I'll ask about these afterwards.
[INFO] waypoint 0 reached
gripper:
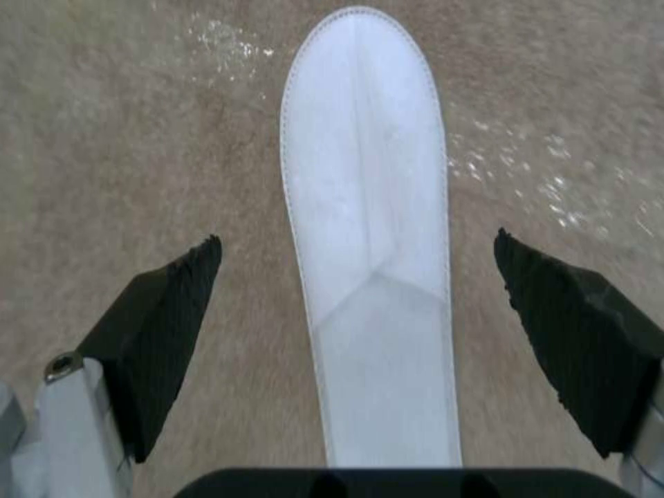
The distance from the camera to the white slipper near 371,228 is 8.7 inches.
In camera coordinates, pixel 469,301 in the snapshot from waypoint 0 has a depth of 8.6 inches.
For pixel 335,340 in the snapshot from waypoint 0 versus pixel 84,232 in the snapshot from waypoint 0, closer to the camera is pixel 335,340 in the snapshot from waypoint 0.
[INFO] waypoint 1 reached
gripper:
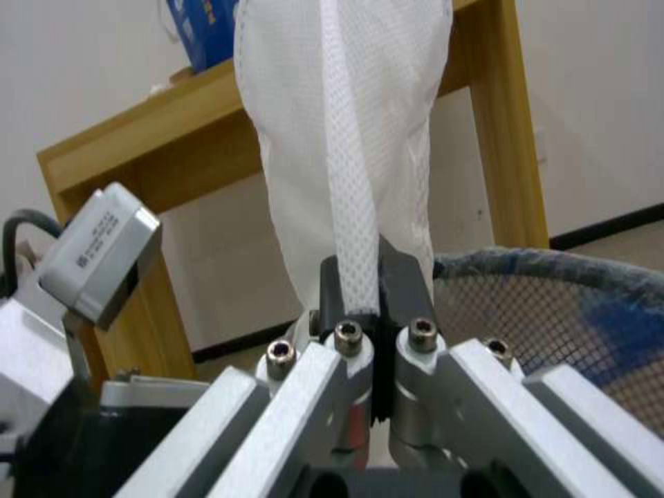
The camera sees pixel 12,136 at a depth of 55.4 inches.
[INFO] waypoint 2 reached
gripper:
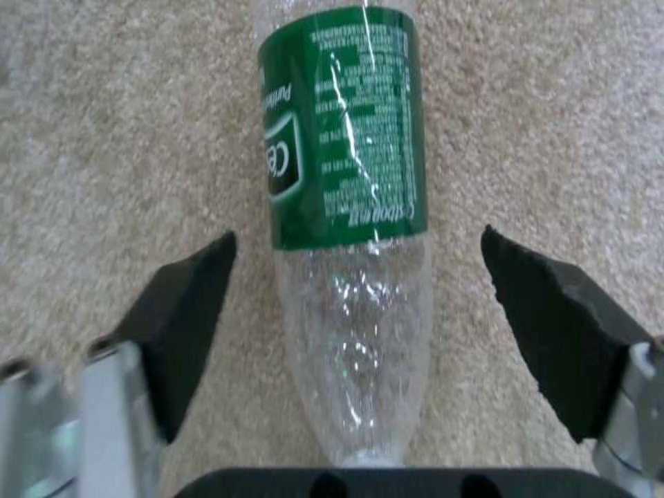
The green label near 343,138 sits 4.1 inches from the camera.
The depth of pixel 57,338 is 6.1 inches.
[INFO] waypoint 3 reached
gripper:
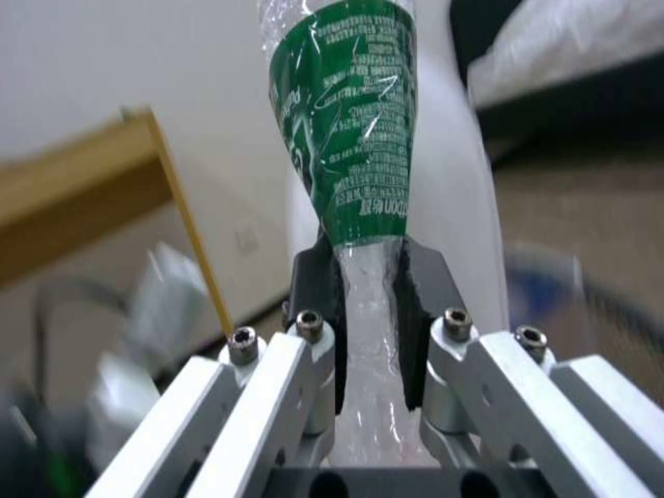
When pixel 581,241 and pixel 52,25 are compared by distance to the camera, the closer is pixel 581,241.
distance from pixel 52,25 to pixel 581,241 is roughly 76.0 inches
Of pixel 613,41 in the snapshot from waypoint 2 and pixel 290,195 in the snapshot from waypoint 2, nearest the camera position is pixel 290,195 in the snapshot from waypoint 2.
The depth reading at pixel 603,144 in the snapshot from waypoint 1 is 48.5 inches.
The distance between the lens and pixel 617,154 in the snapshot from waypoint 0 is 8.3 inches.
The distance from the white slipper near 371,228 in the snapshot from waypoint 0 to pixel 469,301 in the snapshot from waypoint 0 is 2.9 inches.
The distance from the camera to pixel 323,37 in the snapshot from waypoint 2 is 4.0 inches.
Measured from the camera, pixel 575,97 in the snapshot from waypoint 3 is 58.0 inches away.
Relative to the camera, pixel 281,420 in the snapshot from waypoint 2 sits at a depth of 6.2 inches.
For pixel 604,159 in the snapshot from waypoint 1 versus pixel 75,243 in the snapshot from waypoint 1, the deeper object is pixel 604,159 in the snapshot from waypoint 1.
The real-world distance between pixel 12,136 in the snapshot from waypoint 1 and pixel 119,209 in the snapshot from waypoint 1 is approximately 71.0 inches.
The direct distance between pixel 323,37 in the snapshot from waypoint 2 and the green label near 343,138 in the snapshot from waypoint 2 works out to 0.9 inches.
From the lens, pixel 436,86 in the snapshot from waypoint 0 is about 9.0 inches away.
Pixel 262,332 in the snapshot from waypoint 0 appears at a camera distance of 9.4 inches.
